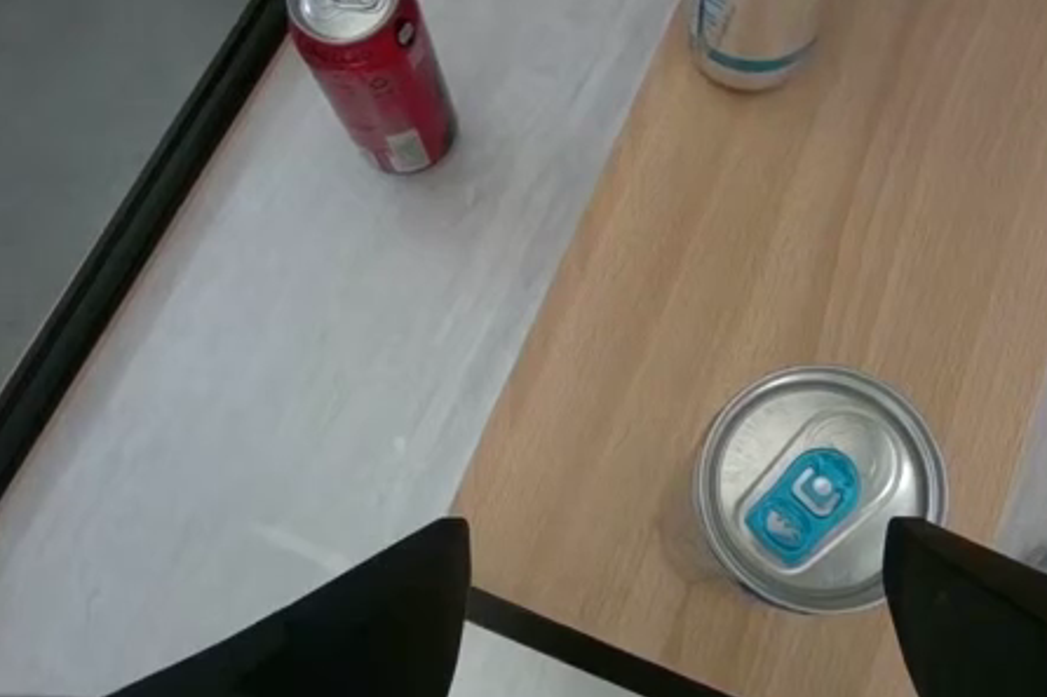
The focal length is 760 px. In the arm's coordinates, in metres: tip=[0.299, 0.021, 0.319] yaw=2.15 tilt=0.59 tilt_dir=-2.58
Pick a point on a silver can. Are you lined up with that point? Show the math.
Silver can: at (818, 491)
Going straight down, the gripper lands at: (625, 579)
Gap right in the picture ≈ 0.035 m
Gap up in the picture ≈ 0.014 m
Picture right, in the arm's axes = (cos(yaw), sin(yaw)) = (cos(2.15), sin(2.15)) = (-0.547, 0.837)
Picture up, in the arm's axes = (-sin(yaw), cos(yaw)) = (-0.837, -0.547)
Move = gap right × picture right + gap up × picture up = 0.035 × (-0.547, 0.837) + 0.014 × (-0.837, -0.547) = (-0.031, 0.022) m
New position = tip + move = (0.299, 0.021) + (-0.031, 0.022) = (0.268, 0.043) m
Length of the move = √((-0.031)² + 0.022²) = 0.038 m
Lined up (within 0.02 m)? 0.038 ≥ 0.02, so no
